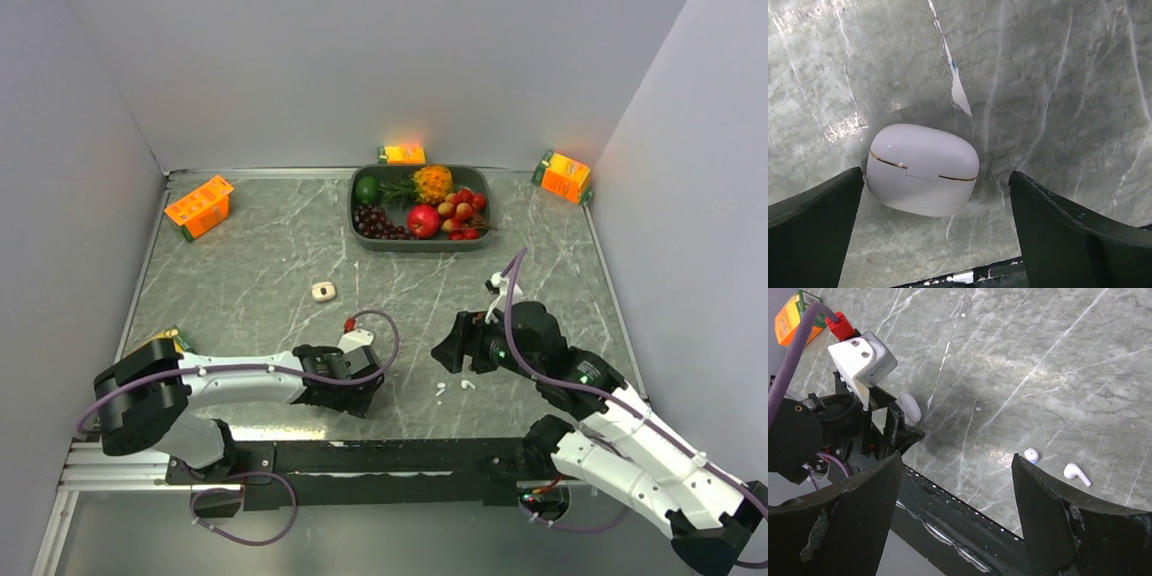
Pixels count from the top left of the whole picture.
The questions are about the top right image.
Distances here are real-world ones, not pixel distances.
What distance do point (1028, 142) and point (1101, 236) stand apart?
83 mm

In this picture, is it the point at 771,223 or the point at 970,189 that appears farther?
the point at 970,189

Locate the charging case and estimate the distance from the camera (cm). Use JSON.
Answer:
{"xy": [922, 169], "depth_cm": 12.8}

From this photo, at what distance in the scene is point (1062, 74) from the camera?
0.438ft

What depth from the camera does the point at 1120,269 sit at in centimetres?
5.6

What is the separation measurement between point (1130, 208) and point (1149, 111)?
2.37 inches

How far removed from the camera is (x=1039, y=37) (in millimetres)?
126

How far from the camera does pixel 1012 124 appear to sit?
14.4 centimetres

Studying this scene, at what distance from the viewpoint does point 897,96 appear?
13.6 centimetres

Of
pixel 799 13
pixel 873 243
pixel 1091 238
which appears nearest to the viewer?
pixel 1091 238

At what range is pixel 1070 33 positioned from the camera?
0.411ft

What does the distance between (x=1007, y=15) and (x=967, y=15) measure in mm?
17

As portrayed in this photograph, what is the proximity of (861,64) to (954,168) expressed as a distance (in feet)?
0.213

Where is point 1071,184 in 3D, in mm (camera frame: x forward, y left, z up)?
(160, -63, -23)

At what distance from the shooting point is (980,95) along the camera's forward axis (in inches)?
5.39

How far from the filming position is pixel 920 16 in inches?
4.75

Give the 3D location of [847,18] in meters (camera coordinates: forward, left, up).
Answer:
(0.120, 0.050, 0.055)

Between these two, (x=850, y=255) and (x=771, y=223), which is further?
(x=850, y=255)
